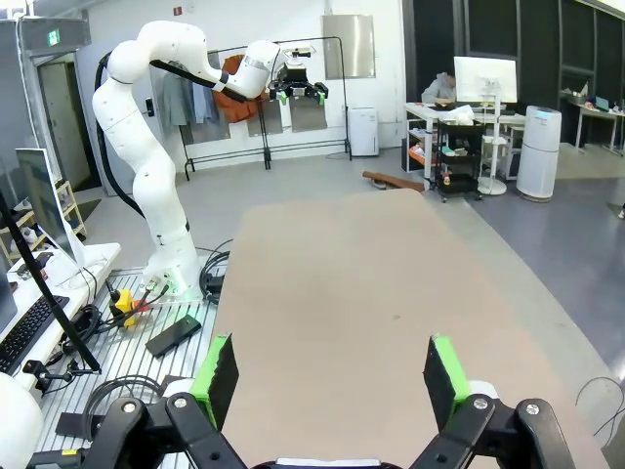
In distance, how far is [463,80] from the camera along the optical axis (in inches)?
103.45

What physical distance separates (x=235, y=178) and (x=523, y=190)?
306.7 centimetres

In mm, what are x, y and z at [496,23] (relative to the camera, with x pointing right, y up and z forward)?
(2340, 2811, 3475)

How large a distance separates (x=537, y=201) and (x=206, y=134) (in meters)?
3.739

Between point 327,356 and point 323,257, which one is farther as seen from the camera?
point 323,257

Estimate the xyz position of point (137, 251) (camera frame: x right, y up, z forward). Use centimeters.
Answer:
(-147.1, -6.6, 270.4)

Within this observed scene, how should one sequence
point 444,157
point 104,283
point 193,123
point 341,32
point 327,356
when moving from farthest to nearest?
point 193,123 → point 341,32 → point 444,157 → point 104,283 → point 327,356

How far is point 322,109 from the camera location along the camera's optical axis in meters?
4.046

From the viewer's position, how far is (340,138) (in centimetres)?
425.3

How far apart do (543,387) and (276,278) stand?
59.0 centimetres

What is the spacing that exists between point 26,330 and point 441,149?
309.0 cm

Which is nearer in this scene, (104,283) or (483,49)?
(104,283)

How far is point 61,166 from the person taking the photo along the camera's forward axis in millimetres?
3154

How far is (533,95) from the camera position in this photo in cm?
399.6

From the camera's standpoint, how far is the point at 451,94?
11.702 ft

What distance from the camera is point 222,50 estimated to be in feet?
11.434

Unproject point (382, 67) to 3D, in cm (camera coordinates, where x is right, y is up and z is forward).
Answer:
(82.3, 211.0, 384.3)

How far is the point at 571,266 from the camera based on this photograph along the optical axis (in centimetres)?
201.6

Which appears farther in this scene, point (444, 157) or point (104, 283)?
point (444, 157)

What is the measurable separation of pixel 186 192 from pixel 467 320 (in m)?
3.606

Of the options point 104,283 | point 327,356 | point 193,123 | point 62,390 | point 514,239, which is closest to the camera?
point 327,356

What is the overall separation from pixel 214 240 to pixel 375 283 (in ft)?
7.168

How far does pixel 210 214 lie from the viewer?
10.340 ft
